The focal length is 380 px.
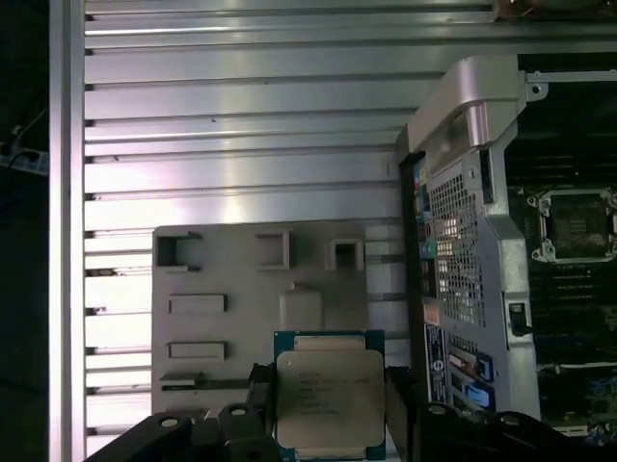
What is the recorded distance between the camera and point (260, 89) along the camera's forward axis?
0.410 metres

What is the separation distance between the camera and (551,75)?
9.58 inches

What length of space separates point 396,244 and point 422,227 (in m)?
0.040

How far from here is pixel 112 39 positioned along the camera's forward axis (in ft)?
1.345

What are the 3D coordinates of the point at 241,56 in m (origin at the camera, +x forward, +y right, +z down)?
(0.412, -0.073, -0.195)

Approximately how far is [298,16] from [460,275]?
0.327m

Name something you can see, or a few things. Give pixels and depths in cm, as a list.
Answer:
- cpu (328,390): 14.5 cm

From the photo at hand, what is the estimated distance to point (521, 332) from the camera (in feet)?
0.751

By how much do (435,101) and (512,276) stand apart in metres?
0.140

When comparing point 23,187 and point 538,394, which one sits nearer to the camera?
point 538,394

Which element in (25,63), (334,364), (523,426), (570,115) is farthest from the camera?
(25,63)

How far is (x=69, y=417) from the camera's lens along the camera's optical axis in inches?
14.93

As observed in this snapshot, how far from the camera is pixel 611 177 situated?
39.1 centimetres

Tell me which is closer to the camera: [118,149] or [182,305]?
[182,305]

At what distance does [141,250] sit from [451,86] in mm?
325

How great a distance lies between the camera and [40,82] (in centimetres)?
124.2

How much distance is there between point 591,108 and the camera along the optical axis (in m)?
0.313

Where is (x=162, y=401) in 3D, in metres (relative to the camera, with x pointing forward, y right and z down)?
(0.375, -0.145, 0.165)
